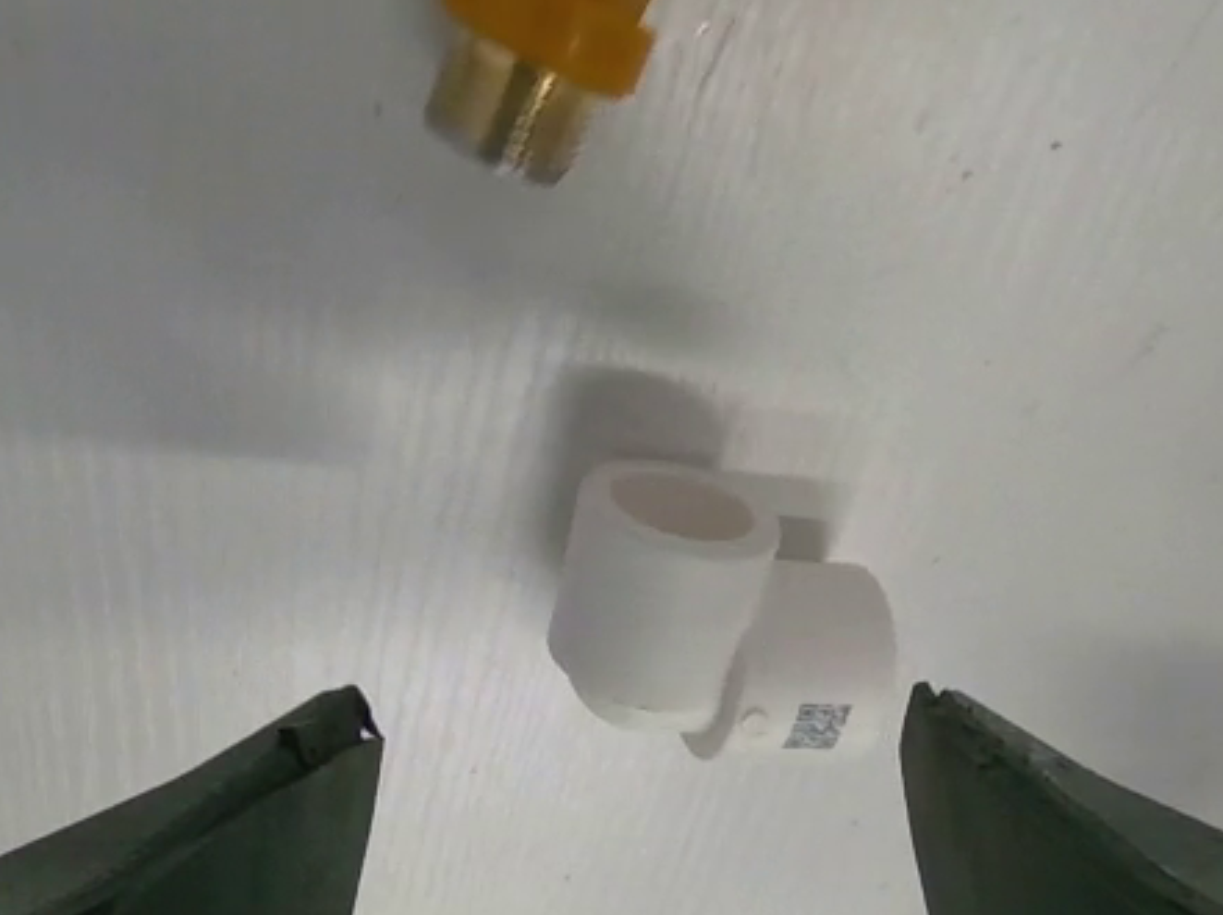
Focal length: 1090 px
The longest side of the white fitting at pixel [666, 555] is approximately 0.044 meters.
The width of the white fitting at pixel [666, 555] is 0.031 meters.
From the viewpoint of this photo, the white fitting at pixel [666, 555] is 0.162 meters away.
